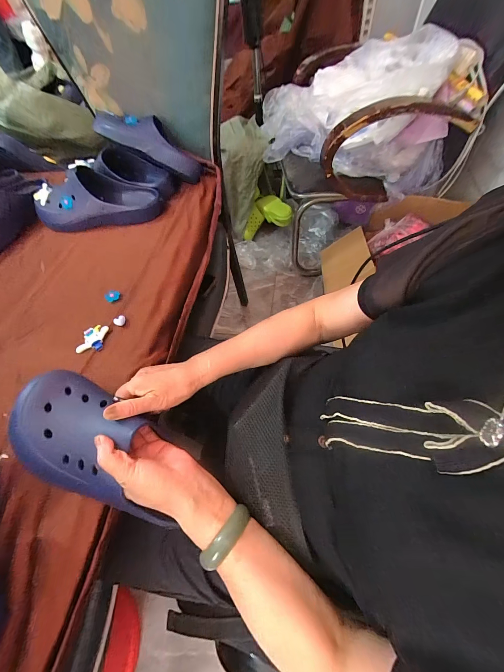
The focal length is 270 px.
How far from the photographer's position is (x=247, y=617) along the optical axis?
0.826 ft

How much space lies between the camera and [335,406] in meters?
0.258

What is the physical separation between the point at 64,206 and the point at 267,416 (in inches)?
24.99

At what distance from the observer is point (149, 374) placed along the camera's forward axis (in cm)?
34.3

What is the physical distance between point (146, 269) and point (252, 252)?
0.913 meters

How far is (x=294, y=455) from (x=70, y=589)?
284 mm

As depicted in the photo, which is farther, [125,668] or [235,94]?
[235,94]

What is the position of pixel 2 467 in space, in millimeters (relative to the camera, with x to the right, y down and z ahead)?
(-328, 173, 356)

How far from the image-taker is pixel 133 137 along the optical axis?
1.979 feet

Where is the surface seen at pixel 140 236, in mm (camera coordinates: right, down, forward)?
(-242, -216, 586)

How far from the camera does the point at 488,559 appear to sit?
0.487 feet

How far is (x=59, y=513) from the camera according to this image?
1.075ft

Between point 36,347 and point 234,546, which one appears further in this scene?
point 36,347

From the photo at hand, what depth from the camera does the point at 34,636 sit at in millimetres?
276

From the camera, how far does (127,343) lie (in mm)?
443

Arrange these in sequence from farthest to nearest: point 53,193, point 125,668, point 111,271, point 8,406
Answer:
1. point 125,668
2. point 53,193
3. point 111,271
4. point 8,406

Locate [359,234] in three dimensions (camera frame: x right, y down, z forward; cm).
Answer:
(38.5, -36.4, 97.1)

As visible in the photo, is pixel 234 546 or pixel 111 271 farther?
pixel 111 271

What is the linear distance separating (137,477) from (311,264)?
1.234 metres

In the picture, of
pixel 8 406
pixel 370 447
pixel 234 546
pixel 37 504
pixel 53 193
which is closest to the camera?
pixel 370 447

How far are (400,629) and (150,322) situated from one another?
1.501 feet

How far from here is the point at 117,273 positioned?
0.526 meters

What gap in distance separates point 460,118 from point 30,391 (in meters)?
1.168
